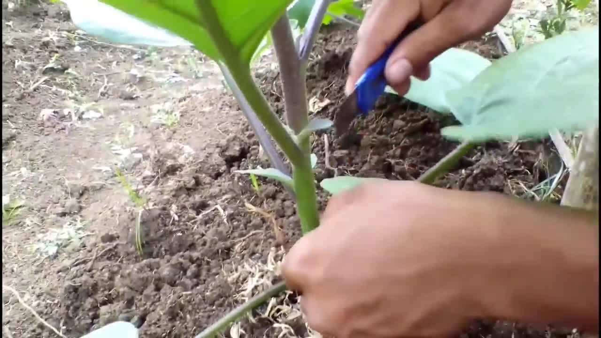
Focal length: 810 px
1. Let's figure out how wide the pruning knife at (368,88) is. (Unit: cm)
1.9cm
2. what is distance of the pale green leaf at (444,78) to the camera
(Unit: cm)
69.2cm
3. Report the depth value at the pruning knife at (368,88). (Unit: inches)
22.3in
